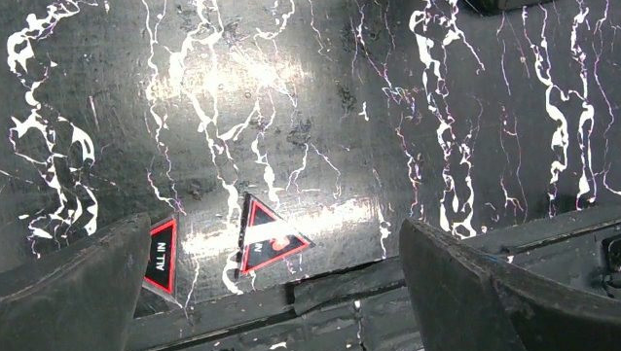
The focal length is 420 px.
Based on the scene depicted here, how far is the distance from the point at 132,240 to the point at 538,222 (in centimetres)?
43.2

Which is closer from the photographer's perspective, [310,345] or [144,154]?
[144,154]

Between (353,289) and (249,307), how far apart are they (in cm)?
9.4

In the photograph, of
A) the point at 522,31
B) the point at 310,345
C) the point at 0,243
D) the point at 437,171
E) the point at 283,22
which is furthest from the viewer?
the point at 522,31

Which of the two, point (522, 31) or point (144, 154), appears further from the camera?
point (522, 31)

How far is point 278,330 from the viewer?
13.93 inches

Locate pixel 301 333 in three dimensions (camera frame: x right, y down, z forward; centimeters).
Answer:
(-0.8, 13.6, 36.1)

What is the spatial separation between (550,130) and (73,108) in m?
0.443

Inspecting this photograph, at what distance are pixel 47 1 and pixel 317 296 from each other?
307 mm

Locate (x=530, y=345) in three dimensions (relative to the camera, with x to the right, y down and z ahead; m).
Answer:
(0.038, 0.029, 0.075)

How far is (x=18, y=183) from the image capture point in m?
0.277

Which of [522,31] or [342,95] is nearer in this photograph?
[342,95]

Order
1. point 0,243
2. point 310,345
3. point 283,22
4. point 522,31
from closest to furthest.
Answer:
point 0,243, point 283,22, point 310,345, point 522,31

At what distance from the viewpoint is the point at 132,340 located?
0.316 metres

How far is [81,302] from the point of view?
0.095m

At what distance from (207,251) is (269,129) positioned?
10.8cm

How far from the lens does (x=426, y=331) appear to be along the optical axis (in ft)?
0.410

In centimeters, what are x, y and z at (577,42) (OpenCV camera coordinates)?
(27.7, -13.9, 45.4)

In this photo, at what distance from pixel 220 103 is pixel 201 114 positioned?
0.017 m

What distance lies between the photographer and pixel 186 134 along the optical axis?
31.6 centimetres

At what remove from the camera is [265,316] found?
0.354m

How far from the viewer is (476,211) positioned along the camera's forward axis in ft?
1.366

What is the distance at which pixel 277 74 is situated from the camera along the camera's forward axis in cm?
34.0
